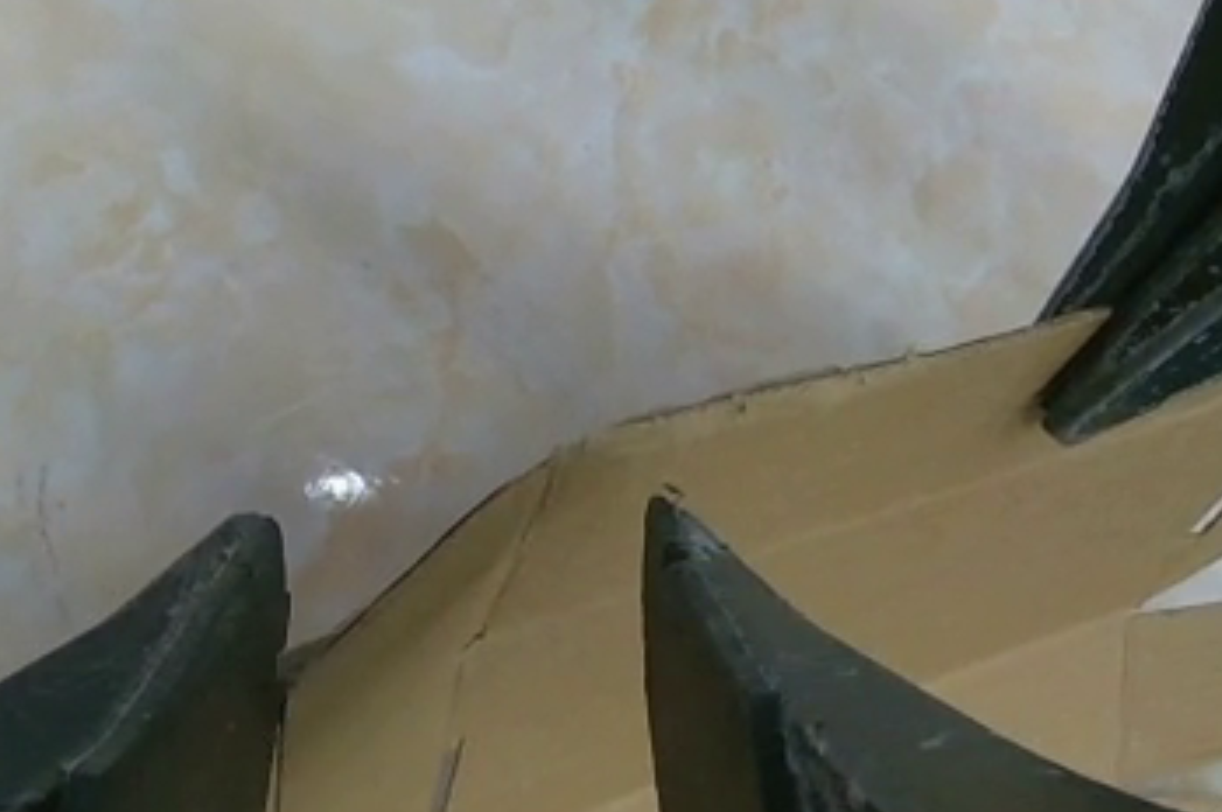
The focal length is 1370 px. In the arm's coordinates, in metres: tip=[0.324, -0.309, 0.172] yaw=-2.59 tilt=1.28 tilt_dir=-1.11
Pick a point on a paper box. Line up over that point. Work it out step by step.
Paper box: at (852, 544)
Spot straight below the gripper: (265, 733)
Gap right in the image: about 0.072 m
Gap up in the image: about 0.016 m
Image right, in the arm's axes = (cos(yaw), sin(yaw)) = (cos(-2.59), sin(-2.59)) = (-0.852, -0.524)
Image up, in the arm's axes = (-sin(yaw), cos(yaw)) = (0.524, -0.852)
Move = gap right * image right + gap up * image up = 0.072 * (-0.852, -0.524) + 0.016 * (0.524, -0.852) = (-0.053, -0.051) m
Goal = tip + move = (0.324, -0.309) + (-0.053, -0.051) = (0.271, -0.360) m
Distance to move = sqrt((-0.053)^2 + (-0.051)^2) = 0.074 m
Already lined up (within 0.02 m)? 0.074 >= 0.02, so no
